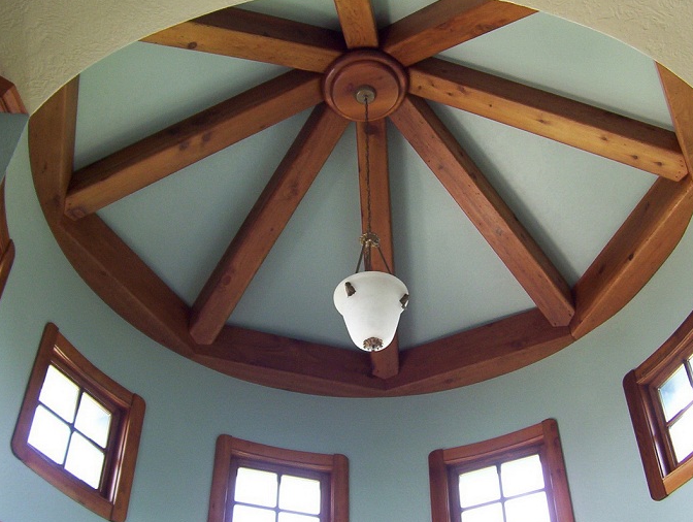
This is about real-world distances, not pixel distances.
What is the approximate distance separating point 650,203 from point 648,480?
1.55 meters

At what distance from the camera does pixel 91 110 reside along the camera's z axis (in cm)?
465

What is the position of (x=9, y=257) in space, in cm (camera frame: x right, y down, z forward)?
(-164, -2, 429)

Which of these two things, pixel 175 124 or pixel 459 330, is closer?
pixel 175 124

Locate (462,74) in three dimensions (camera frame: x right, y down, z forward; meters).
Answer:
(0.62, -0.99, 4.66)

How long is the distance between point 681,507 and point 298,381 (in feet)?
8.20

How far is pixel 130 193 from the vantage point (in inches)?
193

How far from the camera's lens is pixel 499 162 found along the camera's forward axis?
5076 millimetres

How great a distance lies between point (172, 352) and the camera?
17.9 feet

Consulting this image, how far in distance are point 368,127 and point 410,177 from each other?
1.61 ft

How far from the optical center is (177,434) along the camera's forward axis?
16.7ft

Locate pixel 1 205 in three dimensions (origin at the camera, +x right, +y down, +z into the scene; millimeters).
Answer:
(-1618, -259, 4139)

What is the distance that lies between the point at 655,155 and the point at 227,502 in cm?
306

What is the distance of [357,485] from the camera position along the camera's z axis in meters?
5.34

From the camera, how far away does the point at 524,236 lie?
515 centimetres

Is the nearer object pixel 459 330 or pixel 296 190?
pixel 296 190

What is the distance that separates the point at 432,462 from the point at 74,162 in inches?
108

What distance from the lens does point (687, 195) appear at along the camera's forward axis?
465 cm

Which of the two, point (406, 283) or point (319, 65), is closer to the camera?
point (319, 65)

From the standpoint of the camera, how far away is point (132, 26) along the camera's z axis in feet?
7.64

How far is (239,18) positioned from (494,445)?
2.87 metres
